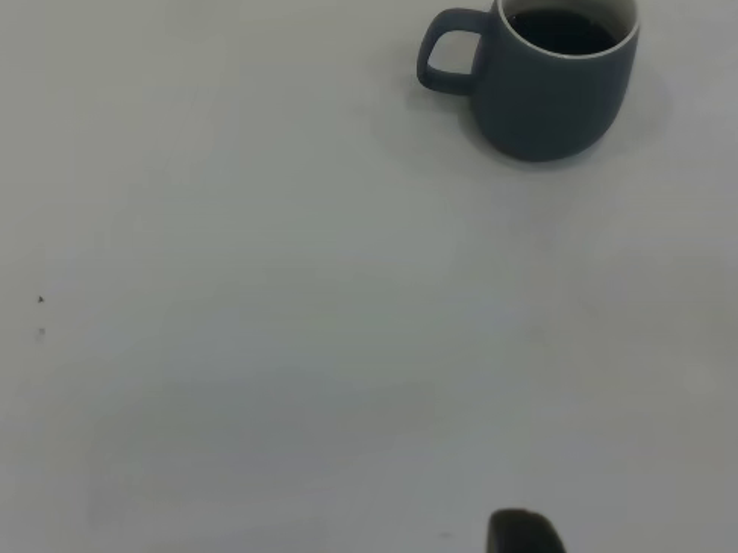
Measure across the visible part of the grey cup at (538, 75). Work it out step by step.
True size ~ 13.0 cm
Edges: (417, 75), (629, 75)
Size in the image = 629 - 417 = 212 px
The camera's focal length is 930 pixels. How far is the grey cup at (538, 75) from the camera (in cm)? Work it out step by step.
Depth = focal length * true size / size in the image = 930 * 13.0 / 212 = 57.0 cm
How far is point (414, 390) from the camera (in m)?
0.516
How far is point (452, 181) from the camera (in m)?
0.582
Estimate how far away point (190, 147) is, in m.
0.592
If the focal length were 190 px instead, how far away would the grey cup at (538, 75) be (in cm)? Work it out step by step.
Depth = focal length * true size / size in the image = 190 * 13.0 / 212 = 11.7 cm
